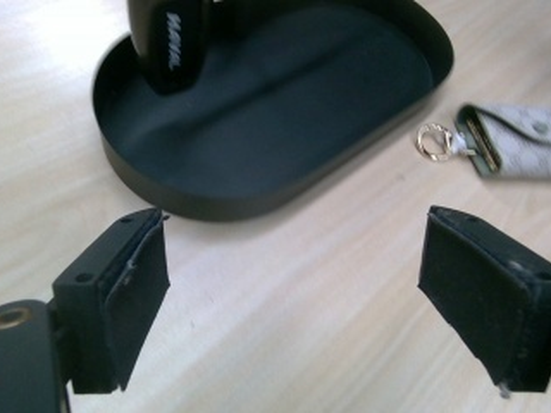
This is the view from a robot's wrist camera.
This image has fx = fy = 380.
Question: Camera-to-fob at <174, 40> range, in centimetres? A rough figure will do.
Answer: 19

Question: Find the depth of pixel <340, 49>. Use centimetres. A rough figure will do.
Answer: 32

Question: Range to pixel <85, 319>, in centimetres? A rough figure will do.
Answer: 6

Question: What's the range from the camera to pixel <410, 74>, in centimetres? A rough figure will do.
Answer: 33

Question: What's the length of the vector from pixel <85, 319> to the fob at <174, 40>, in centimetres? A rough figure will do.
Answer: 16

